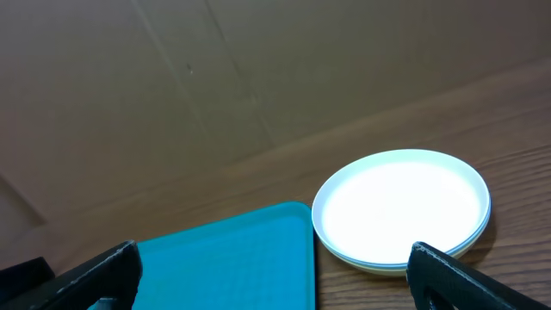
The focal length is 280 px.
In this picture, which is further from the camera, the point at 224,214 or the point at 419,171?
the point at 224,214

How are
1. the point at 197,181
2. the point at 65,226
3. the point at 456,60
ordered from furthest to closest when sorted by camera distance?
1. the point at 65,226
2. the point at 197,181
3. the point at 456,60

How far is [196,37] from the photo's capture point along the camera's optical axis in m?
0.574

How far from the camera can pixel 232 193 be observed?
54.9 centimetres

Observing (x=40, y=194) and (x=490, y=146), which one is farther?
(x=40, y=194)

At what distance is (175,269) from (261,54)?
1.396ft

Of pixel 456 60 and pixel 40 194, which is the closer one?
pixel 456 60

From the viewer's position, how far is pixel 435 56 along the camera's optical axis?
53.1 centimetres

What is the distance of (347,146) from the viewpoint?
51.9cm

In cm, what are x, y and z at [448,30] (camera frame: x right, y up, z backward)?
(32.3, 22.7, -50.8)

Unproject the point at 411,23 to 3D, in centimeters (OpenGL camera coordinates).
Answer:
(25.5, 24.0, -51.1)

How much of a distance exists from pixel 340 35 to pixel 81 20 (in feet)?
1.782

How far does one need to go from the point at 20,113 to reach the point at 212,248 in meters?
0.685

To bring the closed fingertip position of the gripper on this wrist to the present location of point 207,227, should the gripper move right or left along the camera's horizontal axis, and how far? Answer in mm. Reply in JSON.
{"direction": "left", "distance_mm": 106}

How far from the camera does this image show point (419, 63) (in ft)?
1.773

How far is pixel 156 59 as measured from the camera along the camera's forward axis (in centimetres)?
60.7

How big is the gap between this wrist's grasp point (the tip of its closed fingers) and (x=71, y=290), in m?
0.056

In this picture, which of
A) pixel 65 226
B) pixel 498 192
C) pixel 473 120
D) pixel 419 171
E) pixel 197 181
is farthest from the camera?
pixel 65 226

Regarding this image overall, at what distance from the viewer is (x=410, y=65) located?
54.4 cm

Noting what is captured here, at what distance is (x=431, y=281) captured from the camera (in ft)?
0.265

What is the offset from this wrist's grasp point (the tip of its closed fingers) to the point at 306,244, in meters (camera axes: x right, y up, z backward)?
(0.042, -0.077, -0.252)

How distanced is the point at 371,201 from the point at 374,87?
0.307 m

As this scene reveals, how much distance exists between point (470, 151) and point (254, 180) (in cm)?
35.8

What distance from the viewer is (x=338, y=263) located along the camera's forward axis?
0.303m

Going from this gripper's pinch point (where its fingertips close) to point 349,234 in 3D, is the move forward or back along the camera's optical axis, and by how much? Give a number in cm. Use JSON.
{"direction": "forward", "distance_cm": 23.0}

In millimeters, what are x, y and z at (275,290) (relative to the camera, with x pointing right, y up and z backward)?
(3, -151, -307)

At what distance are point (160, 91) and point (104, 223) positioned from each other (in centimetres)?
35.8
